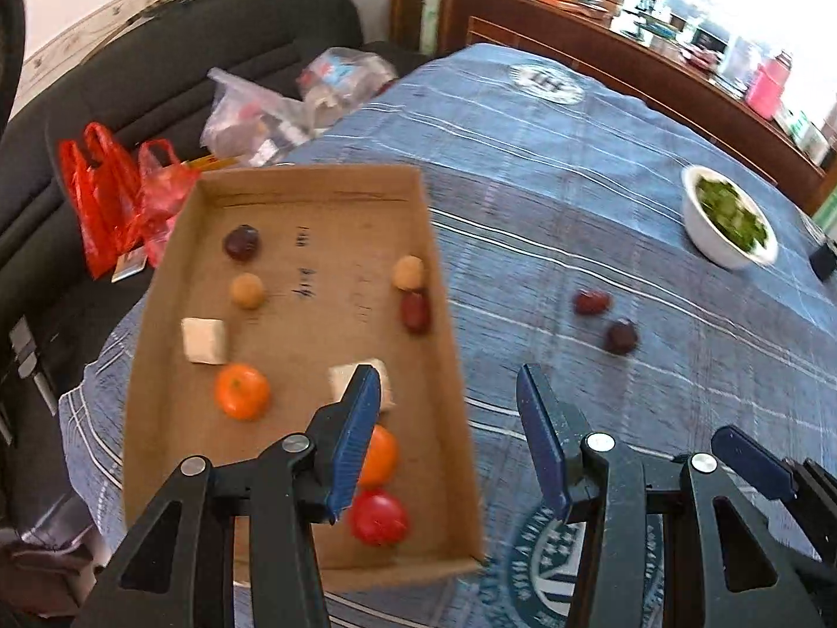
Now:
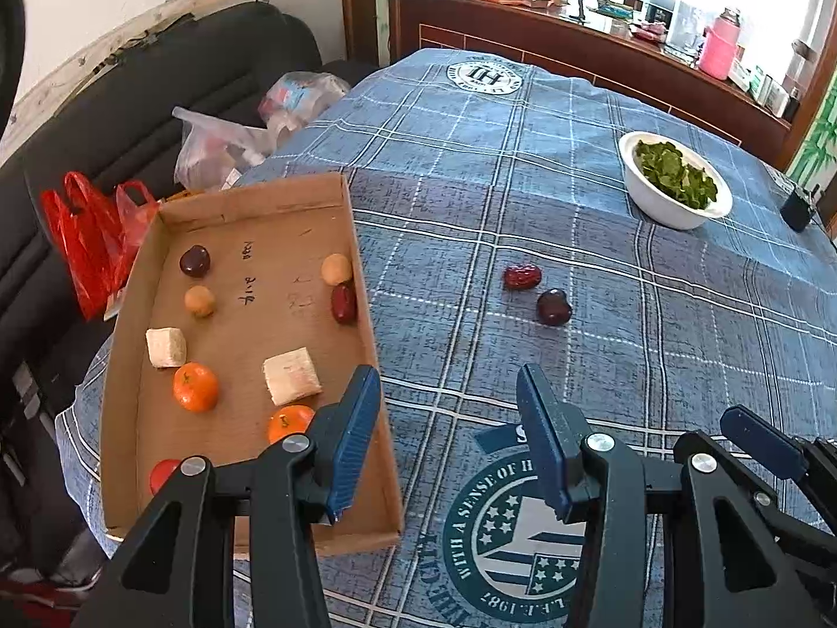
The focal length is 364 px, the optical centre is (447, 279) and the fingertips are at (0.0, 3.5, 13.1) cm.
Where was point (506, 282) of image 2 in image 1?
[579, 306]
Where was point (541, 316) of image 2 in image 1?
[609, 344]
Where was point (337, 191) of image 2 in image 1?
[408, 185]
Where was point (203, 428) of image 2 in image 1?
[246, 436]
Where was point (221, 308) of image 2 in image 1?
[271, 300]
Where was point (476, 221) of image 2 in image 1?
[546, 236]
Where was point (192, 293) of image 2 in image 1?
[240, 281]
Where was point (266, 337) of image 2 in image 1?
[325, 340]
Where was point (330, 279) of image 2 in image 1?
[401, 282]
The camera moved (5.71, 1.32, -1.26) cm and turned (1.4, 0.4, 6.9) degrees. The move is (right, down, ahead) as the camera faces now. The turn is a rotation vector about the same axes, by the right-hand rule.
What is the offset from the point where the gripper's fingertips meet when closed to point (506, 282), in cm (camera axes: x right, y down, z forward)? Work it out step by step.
Match in image 1: (579, 306)
Lens distortion: too large to triangulate
Depth by eye ≈ 28.7 cm
Right of the camera = (x − centre x) × depth / focal length = (506 − 447) × 28.7 / 364 = 4.7 cm
Down from the camera = (y − centre y) × depth / focal length = (282 − 279) × 28.7 / 364 = 0.2 cm
From the fingertips = (right, down, depth) − fingertips = (4.7, 0.2, 28.7) − (0.0, 3.5, 13.1) = (4.7, -3.3, 15.6) cm
Between the fingers? no
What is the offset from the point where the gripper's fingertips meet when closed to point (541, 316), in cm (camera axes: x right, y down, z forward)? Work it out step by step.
Match in image 1: (609, 344)
Lens distortion: too large to triangulate
Depth by eye ≈ 26.7 cm
Right of the camera ≈ 7.1 cm
Down from the camera ≈ 2.8 cm
From the fingertips = (right, down, depth) − fingertips = (7.1, 2.8, 26.7) − (0.0, 3.5, 13.1) = (7.1, -0.7, 13.6) cm
Between the fingers? no
